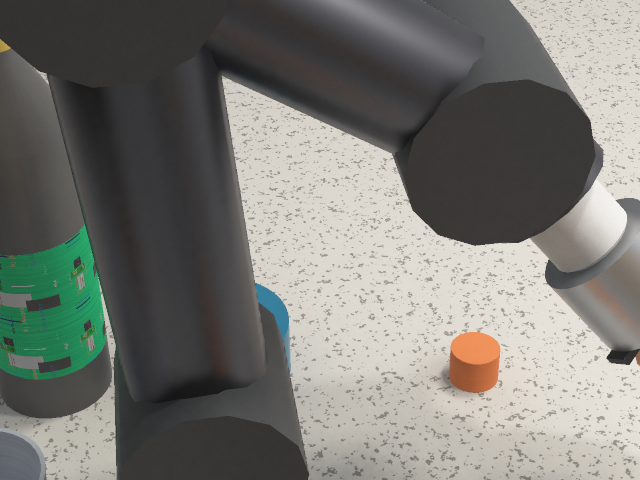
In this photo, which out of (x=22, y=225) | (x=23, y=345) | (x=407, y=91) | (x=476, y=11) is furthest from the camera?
(x=23, y=345)

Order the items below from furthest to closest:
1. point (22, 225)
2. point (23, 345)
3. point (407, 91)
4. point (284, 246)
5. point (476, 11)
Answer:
point (284, 246) > point (23, 345) > point (22, 225) > point (476, 11) > point (407, 91)

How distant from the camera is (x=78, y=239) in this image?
89.9 cm

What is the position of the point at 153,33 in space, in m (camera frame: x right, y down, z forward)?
(-0.073, -0.090, 0.556)

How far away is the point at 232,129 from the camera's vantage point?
130.7 cm

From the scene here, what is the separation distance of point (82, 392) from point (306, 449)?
6.98 inches

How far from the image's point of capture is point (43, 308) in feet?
2.972

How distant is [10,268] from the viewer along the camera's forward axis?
2.895 ft

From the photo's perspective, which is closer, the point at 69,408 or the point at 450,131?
the point at 450,131

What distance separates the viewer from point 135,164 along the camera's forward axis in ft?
2.015

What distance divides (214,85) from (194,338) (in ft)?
0.471

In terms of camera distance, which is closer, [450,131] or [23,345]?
[450,131]

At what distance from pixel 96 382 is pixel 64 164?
7.73 inches

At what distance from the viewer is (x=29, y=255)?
0.877 metres

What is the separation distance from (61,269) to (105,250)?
0.247 metres

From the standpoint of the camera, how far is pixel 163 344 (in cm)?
68.5

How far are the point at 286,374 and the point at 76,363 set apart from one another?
0.772 ft

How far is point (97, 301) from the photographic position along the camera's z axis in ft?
3.109

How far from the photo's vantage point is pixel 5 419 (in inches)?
38.06

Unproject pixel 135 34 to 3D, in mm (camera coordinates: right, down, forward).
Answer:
(-81, -90, 555)

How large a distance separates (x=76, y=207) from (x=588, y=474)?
0.411 metres

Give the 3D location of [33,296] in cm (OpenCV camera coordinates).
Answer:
(-20.3, 4.0, 89.8)

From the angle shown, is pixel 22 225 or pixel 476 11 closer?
pixel 476 11
